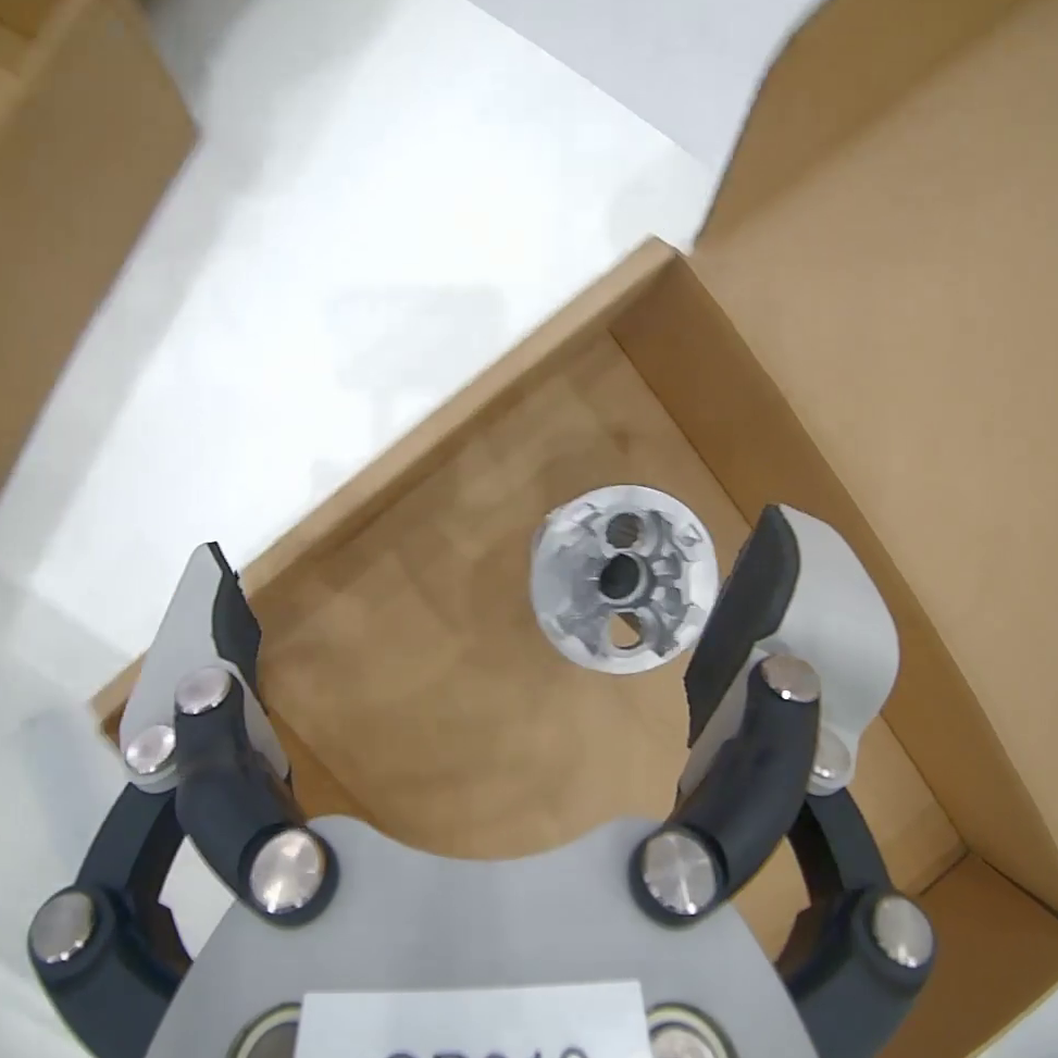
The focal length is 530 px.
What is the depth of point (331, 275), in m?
0.20
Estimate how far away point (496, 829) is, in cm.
22.5
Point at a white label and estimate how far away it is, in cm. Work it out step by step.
Pixel: (550, 1022)
Endpoints: (299, 1023), (646, 1023)
Size in pixels = 646 − 299 = 347 px
Real size ≈ 3.2 cm
Distance from the camera = focal length × real size / size in pixels = 530 × 3.2 / 347 = 4.9 cm
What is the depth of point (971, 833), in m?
0.23
